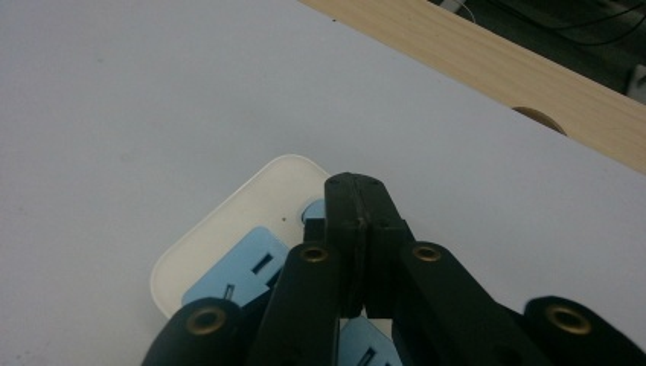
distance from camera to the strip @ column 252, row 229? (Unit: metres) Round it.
Roughly 0.11 m from the viewpoint.
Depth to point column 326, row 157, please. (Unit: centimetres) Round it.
Approximately 16 cm.
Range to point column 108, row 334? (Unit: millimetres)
Approximately 114 mm.
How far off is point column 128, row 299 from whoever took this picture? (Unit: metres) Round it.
The depth is 0.12 m.
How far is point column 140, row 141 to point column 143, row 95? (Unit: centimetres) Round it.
approx 3 cm
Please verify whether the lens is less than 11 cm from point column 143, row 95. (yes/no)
no
